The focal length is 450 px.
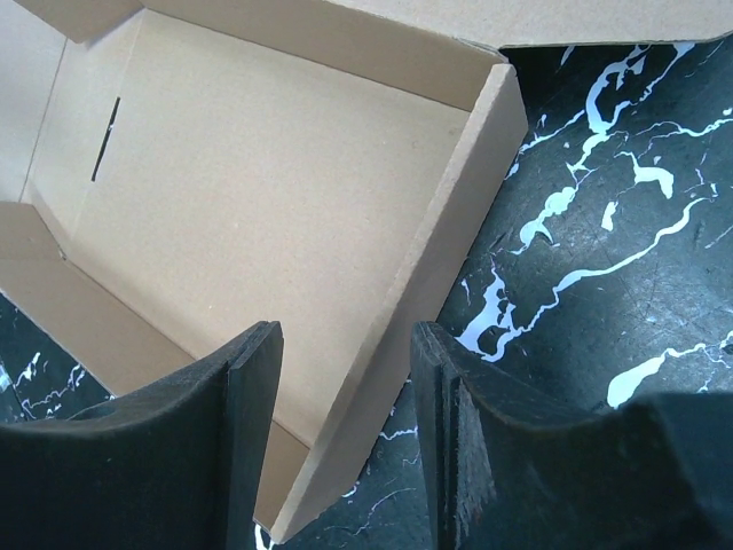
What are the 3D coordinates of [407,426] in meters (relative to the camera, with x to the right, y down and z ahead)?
(0.018, 0.068, 0.208)

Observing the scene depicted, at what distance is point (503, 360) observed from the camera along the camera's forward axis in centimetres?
19.1

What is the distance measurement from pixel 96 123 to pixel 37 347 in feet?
0.566

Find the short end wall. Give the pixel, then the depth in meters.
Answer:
(458,218), 0.157 meters

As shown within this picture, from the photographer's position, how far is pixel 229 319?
0.824ft

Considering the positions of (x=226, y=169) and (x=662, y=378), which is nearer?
(x=662, y=378)

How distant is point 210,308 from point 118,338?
0.051 metres

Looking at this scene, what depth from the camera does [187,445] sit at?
72 millimetres

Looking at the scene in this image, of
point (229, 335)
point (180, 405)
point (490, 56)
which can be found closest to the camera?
point (180, 405)

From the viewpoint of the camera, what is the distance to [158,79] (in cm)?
28.2

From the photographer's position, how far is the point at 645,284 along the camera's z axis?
0.169 m

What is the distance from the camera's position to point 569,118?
0.181 metres

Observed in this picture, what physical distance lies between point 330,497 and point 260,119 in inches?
7.60

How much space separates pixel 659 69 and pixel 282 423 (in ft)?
0.746

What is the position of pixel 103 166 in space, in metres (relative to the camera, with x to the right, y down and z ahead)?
(-0.179, -0.076, 0.303)

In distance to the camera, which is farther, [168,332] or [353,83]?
[168,332]

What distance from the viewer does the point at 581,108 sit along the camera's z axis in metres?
0.180

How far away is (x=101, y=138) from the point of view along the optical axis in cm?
30.5
